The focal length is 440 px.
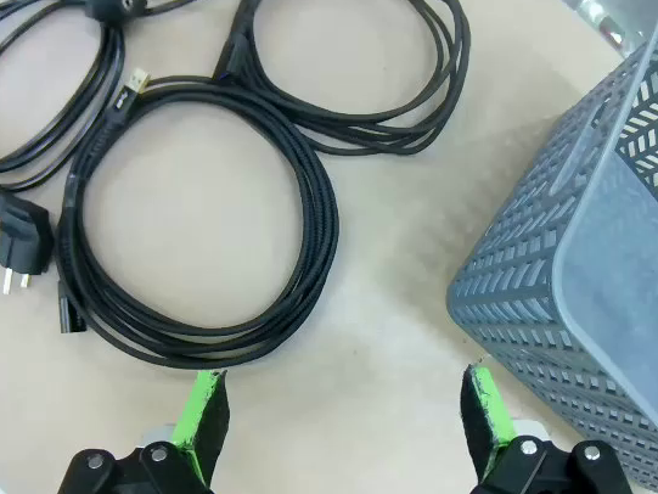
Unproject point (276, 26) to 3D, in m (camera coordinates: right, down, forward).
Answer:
(-0.037, -0.153, 0.278)

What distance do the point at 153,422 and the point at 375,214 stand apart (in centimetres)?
18.3

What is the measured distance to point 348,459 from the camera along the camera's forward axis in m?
0.242

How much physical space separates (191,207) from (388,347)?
0.143 metres

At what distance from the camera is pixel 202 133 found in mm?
258

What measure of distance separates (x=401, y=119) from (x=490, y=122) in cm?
6.8

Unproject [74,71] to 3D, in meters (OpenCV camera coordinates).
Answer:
(-0.177, -0.123, 0.253)

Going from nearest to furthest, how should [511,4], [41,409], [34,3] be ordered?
[41,409] < [34,3] < [511,4]

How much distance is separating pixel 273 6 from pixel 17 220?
22.0 centimetres

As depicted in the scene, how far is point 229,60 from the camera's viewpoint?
0.247m

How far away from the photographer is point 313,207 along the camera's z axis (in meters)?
0.249

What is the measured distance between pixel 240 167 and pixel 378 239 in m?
0.094

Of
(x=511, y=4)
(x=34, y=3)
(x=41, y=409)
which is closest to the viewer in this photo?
(x=41, y=409)

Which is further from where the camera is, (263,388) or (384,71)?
(384,71)

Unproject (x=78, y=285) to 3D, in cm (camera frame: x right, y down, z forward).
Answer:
(-14.2, 2.1, 22.0)

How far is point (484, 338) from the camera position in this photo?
9.49 inches

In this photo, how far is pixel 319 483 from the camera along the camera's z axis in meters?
0.237

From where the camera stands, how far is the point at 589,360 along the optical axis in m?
0.148

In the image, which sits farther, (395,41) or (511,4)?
(511,4)

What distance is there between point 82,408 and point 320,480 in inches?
5.92

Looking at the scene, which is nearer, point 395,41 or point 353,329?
point 353,329

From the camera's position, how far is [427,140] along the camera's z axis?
269 millimetres

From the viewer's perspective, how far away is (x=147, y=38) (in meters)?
0.264
